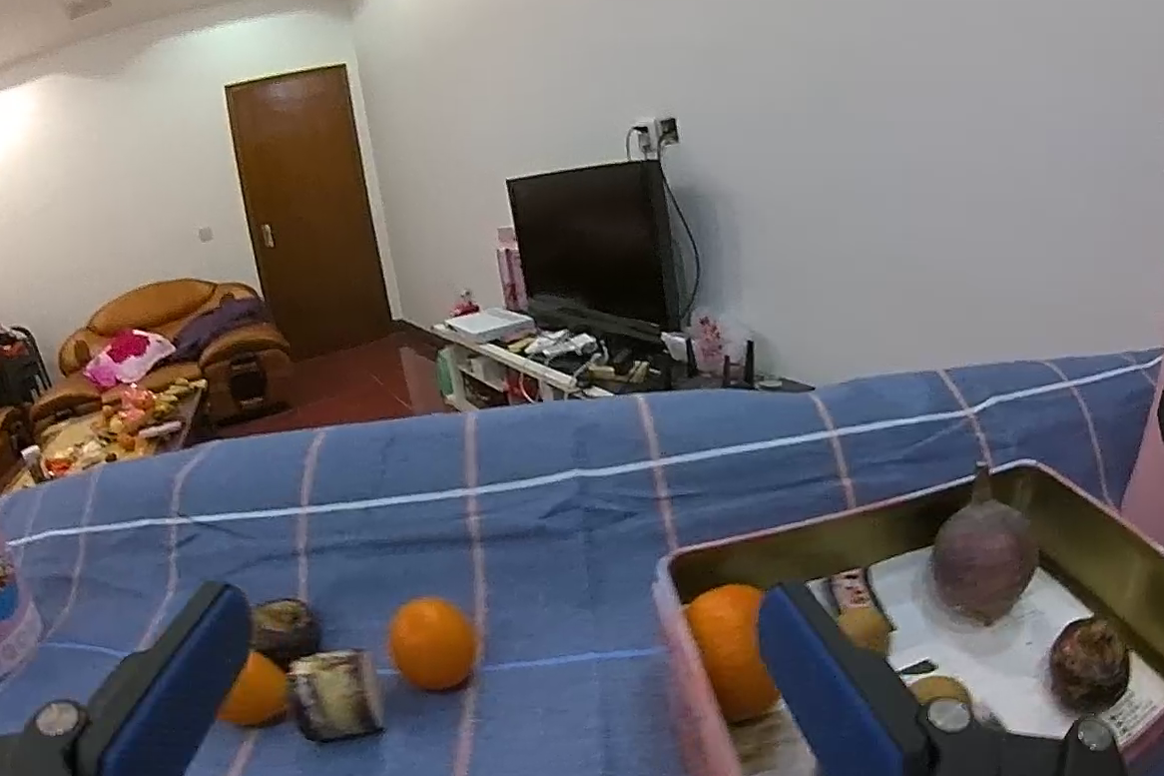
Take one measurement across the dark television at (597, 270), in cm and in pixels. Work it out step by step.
True span ≈ 47.8 cm
Edge pixels: (584, 168), (606, 333)
Apparent span = √((606 − 584)² + (333 − 168)²) = 166 px
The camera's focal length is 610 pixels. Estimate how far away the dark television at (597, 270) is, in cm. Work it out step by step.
Distance from the camera = focal length × true span / apparent span = 610 × 47.8 / 166 = 175.7 cm
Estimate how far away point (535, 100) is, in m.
2.013
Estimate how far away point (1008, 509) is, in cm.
18.2
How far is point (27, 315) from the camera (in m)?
3.199
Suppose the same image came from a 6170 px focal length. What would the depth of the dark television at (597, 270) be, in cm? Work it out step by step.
Distance from the camera = focal length × true span / apparent span = 6170 × 47.8 / 166 = 1776.7 cm
